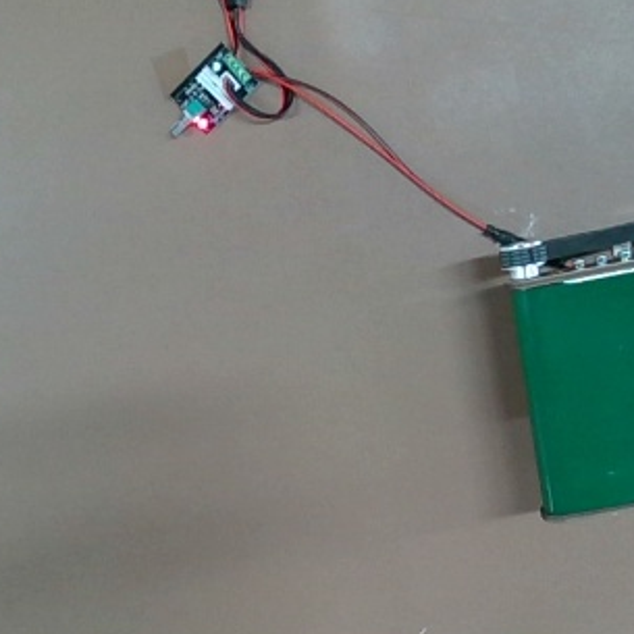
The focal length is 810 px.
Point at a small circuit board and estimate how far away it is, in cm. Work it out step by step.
Location: (221, 82)
Edges: (170, 133), (241, 62)
Size in the image = √((241 - 170)² + (133 - 62)²) = 100 px
Actual size ≈ 6.6 cm
Depth = focal length · actual size / size in the image = 810 · 6.6 / 100 = 53.5 cm
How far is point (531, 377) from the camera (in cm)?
50.6
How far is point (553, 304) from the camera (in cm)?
49.6
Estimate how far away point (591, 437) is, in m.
0.510
